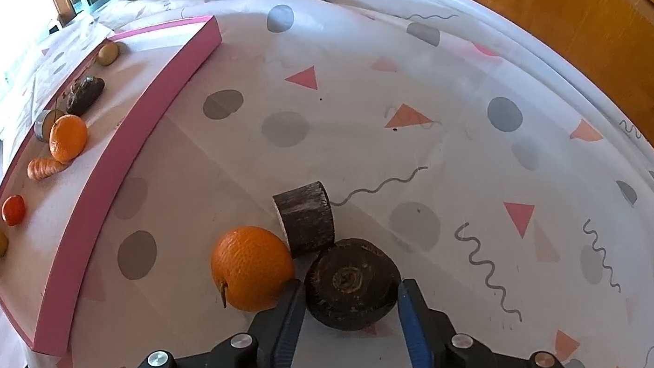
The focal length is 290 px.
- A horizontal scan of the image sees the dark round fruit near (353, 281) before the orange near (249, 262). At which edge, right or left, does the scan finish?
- Left.
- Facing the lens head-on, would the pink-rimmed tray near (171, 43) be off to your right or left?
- Right.
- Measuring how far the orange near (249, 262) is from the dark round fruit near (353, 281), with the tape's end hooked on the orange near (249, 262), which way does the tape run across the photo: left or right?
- Right.
